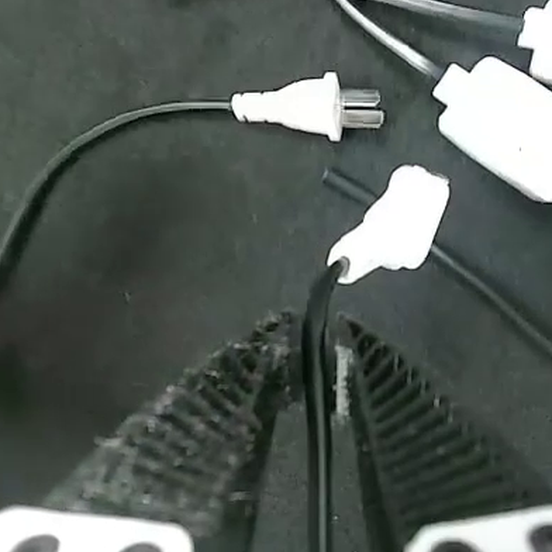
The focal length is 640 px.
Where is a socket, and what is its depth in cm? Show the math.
Position in the image: (520, 126)
Edge pixels: (482, 165), (540, 83)
Apparent span = sqrt((540 - 482)^2 + (165 - 83)^2) = 100 px
True span: about 3.3 cm
Depth = focal length * true span / apparent span = 640 * 3.3 / 100 = 21.1 cm
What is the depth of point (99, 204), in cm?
24.4
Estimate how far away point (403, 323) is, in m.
0.246
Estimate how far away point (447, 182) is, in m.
0.235
